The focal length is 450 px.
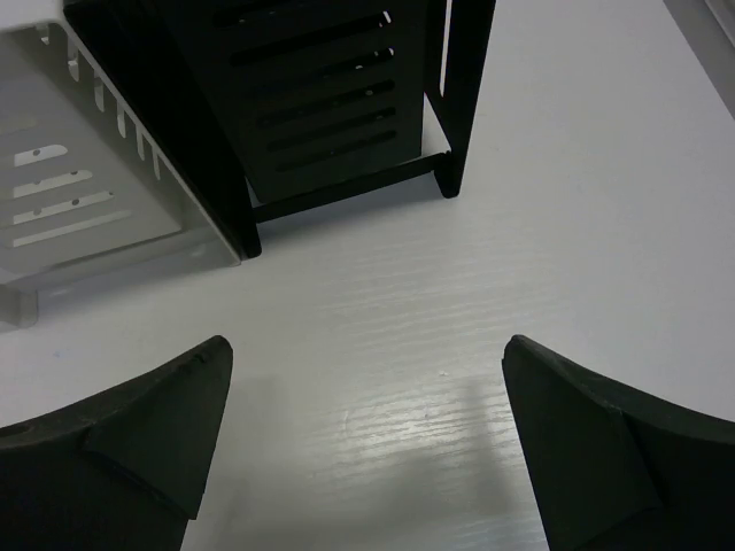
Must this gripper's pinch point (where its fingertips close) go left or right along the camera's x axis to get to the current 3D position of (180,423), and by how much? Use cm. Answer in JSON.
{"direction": "left", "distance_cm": 4.5}

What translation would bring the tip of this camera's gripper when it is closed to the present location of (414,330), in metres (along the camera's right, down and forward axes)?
(0.020, -0.001, 0.051)

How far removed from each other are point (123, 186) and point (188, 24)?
7.1 centimetres

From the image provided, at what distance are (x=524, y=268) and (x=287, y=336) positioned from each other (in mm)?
113

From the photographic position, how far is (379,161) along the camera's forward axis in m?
0.199

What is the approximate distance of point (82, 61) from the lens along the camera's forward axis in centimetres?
12.2

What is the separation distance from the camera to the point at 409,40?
0.144m

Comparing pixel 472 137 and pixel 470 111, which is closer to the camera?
pixel 470 111

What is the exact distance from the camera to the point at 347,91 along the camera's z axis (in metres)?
0.157

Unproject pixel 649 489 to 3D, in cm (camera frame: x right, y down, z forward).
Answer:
(4.5, 3.4, 7.2)

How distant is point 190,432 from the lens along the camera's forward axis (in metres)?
0.114

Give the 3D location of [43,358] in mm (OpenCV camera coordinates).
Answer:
(-151, 37, 205)

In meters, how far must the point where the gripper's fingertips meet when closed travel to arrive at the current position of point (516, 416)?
0.051

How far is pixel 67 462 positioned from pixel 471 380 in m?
0.150

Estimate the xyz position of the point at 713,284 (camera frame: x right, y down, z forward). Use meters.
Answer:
(0.153, 0.003, 0.200)

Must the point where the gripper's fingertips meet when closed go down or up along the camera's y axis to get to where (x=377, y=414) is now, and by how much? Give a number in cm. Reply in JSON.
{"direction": "down", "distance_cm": 3.3}

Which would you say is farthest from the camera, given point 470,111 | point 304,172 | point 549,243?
point 549,243

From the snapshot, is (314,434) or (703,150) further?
(703,150)

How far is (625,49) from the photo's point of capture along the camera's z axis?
0.260 meters

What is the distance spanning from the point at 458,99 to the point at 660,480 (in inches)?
5.70

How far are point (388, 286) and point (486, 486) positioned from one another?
0.092 m

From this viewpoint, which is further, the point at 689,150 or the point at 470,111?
the point at 689,150

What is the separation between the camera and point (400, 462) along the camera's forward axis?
0.178m

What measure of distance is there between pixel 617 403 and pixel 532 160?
0.172 metres

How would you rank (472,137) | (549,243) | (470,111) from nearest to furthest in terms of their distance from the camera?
1. (470,111)
2. (549,243)
3. (472,137)

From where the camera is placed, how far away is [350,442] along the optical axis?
0.598ft

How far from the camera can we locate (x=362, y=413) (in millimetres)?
187
